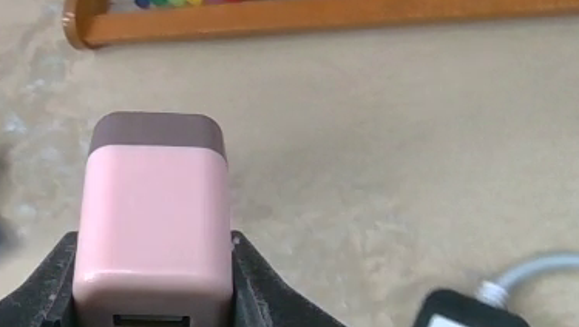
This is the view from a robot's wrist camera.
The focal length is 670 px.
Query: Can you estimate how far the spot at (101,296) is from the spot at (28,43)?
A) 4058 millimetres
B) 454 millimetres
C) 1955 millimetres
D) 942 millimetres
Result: B
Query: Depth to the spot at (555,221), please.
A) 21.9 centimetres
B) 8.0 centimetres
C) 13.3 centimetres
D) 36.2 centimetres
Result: D
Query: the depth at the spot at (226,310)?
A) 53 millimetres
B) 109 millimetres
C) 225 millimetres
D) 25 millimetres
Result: B
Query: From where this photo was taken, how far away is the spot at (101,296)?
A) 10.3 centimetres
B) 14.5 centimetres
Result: A
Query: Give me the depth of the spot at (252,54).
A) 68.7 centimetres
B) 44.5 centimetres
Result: B
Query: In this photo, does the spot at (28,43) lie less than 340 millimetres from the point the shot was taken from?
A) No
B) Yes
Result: A
